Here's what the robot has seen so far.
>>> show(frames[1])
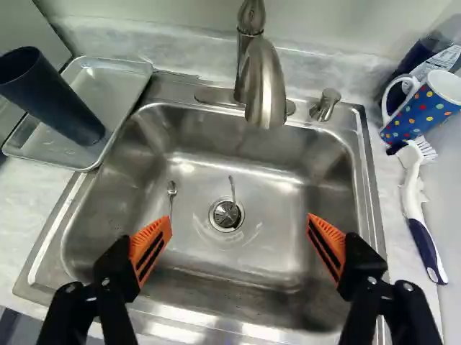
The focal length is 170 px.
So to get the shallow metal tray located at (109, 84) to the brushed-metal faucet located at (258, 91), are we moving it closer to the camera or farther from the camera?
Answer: closer
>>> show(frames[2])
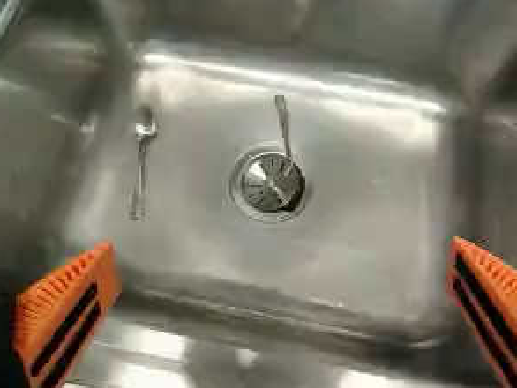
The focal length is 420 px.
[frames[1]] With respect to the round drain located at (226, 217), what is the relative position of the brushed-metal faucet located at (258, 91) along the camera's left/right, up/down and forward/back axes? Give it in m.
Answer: 0.06 right, 0.22 up and 0.35 back
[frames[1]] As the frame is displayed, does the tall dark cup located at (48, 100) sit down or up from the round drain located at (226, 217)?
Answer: up
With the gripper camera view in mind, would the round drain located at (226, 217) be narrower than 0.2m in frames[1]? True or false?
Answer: True
